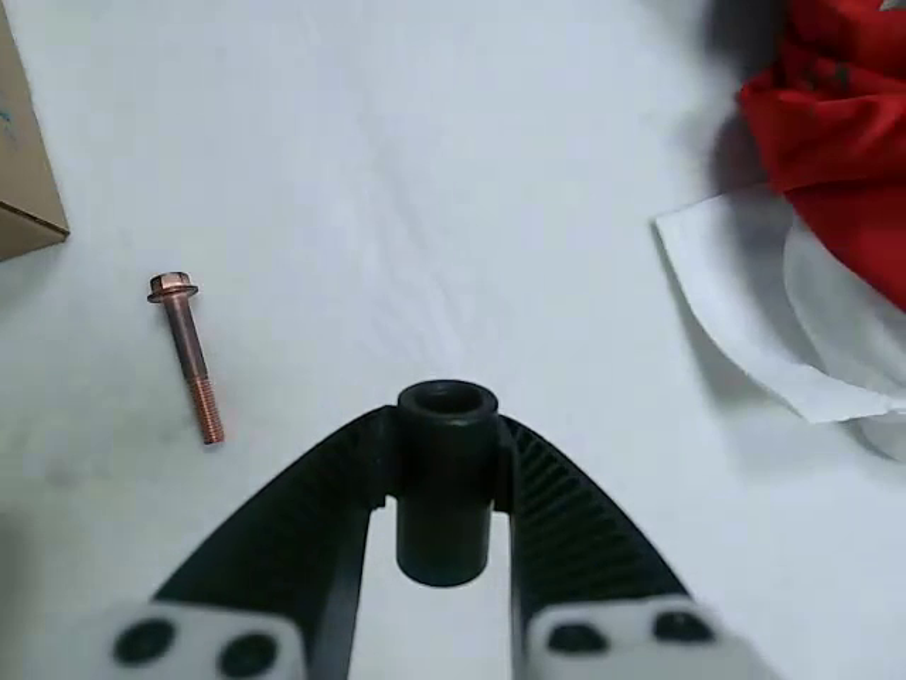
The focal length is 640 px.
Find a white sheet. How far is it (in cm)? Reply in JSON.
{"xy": [750, 310], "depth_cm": 28.4}
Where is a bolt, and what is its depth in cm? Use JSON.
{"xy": [187, 354], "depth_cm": 27.2}
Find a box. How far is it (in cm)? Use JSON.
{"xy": [23, 184], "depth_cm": 26.0}
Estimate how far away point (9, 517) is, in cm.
27.2
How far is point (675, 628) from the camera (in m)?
0.077
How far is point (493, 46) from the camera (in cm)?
29.8
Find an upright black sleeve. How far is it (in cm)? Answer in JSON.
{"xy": [446, 480], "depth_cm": 12.5}
